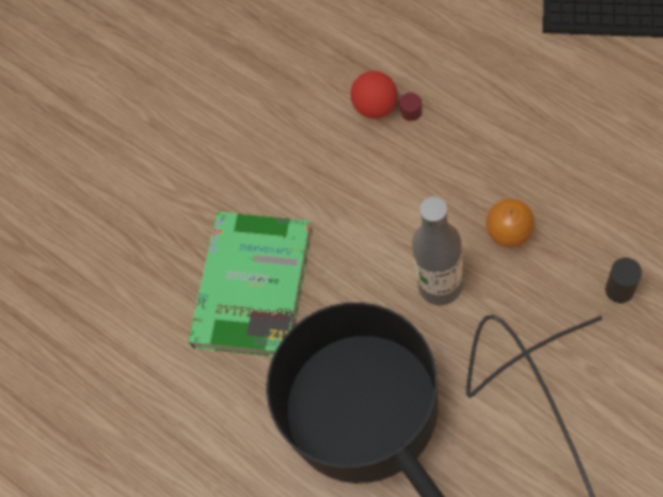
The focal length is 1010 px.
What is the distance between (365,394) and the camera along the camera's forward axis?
128.1 centimetres

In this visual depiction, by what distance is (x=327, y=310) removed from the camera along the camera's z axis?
121.9 centimetres

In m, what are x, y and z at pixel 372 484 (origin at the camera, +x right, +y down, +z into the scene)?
(0.050, 0.291, 1.238)

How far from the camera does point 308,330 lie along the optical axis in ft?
4.081

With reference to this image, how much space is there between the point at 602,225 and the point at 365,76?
0.385 meters

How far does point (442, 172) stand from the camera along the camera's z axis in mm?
1398

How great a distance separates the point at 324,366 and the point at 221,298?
0.162 meters

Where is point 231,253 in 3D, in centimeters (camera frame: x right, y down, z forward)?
(-13.1, 0.7, 136.0)

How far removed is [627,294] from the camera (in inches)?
49.47

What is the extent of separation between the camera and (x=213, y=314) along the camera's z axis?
4.358 ft

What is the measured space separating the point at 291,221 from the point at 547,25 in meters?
0.477

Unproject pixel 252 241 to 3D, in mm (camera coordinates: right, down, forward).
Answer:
(-104, -8, 1363)

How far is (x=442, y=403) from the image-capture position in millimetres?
1267

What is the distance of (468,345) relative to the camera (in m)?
1.293

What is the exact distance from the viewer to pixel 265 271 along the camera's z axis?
1.343 meters
